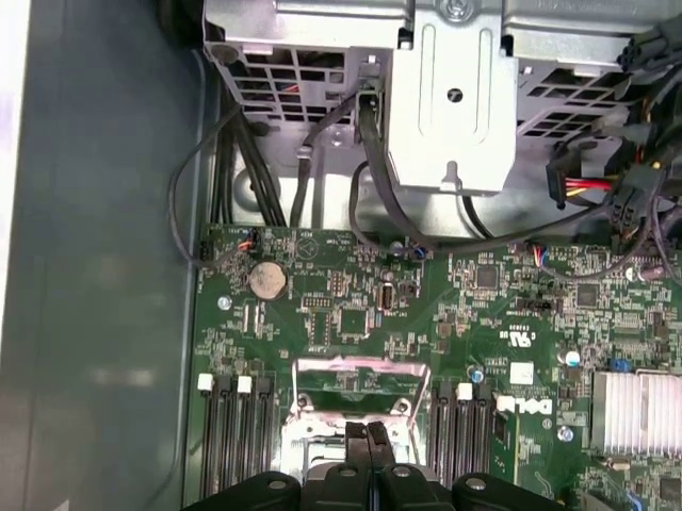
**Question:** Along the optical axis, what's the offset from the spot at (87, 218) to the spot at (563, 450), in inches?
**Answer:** 4.0 inches

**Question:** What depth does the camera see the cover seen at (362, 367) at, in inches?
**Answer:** 9.2 inches

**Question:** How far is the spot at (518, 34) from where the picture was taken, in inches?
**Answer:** 6.3 inches

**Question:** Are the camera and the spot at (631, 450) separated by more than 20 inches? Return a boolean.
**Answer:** False

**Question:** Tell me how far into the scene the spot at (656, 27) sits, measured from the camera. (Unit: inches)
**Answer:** 6.0 inches

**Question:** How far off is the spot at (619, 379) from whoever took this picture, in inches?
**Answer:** 9.0 inches

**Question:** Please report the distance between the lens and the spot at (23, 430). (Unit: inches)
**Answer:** 4.3 inches

